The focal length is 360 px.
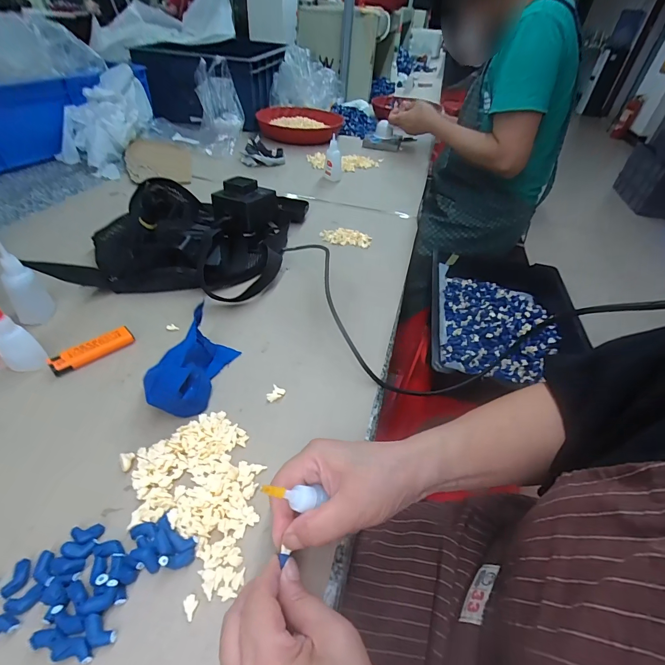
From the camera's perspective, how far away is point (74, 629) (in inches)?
8.79

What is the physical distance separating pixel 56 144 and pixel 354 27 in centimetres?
123.0

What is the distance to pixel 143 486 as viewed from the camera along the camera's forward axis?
29.1cm

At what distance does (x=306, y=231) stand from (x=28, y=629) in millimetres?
560

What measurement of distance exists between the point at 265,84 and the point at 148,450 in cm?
122.1

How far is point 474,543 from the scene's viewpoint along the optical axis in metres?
0.372

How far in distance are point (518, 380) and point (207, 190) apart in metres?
0.768

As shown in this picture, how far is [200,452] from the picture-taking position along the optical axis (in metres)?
0.315

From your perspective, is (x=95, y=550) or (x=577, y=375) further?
(x=577, y=375)

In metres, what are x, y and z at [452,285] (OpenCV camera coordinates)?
(0.313, -0.123, 0.946)

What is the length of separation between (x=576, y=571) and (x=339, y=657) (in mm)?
131

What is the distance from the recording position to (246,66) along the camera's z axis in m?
1.024

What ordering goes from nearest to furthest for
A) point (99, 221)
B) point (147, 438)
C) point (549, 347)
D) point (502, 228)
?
point (147, 438) → point (99, 221) → point (549, 347) → point (502, 228)

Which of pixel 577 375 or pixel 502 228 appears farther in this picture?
pixel 502 228

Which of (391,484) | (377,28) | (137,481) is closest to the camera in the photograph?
(391,484)

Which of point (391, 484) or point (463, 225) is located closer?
point (391, 484)

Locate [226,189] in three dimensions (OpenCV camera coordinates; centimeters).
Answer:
(-16.4, -22.0, 56.0)

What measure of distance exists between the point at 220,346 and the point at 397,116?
2.970ft

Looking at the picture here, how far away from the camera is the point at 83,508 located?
0.926ft

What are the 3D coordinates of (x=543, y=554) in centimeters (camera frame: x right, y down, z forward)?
(12.8, 13.4, 21.9)

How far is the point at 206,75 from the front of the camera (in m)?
1.007

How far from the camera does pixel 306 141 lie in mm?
1007

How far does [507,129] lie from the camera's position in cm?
78.5
